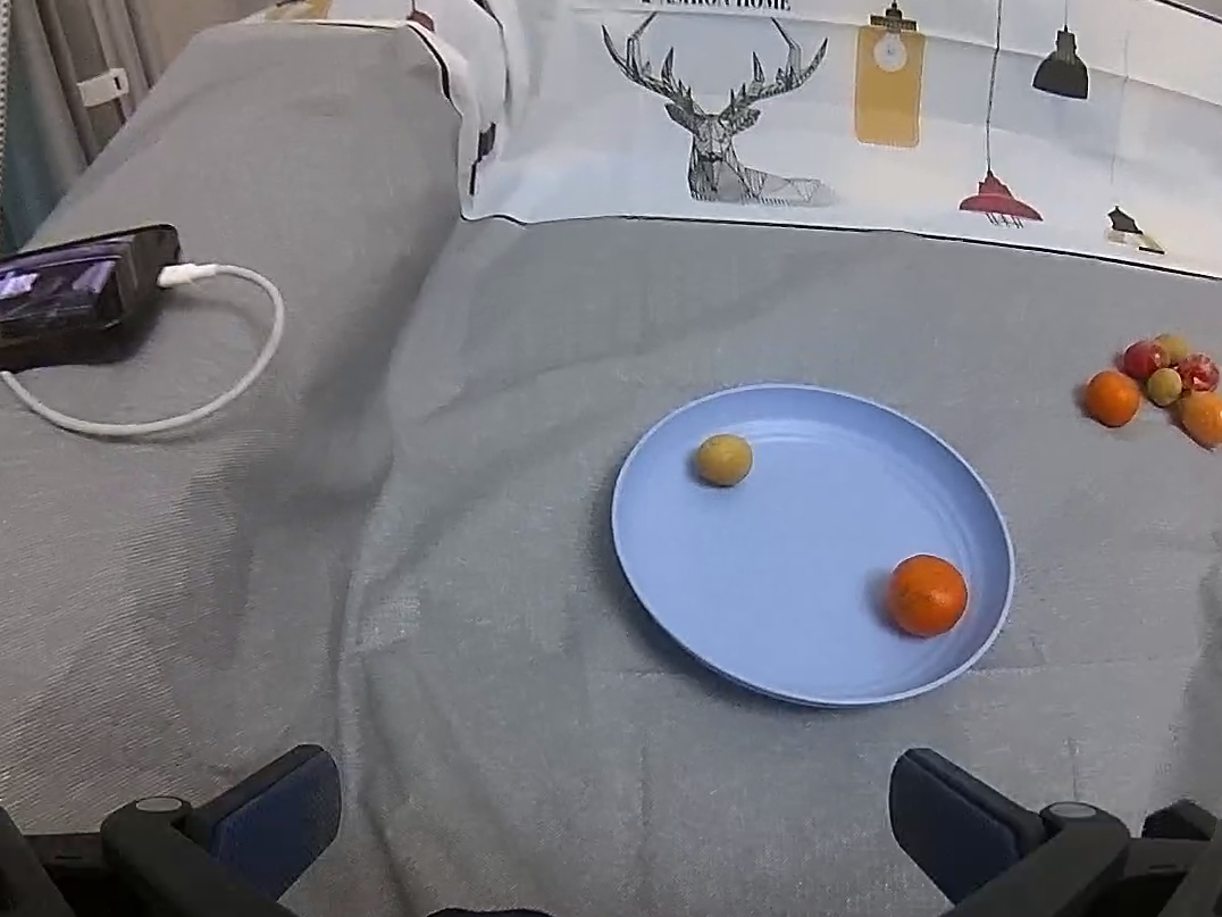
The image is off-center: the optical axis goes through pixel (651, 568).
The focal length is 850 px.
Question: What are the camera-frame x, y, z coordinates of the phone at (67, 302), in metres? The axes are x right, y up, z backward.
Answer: (-0.209, 0.094, -0.260)

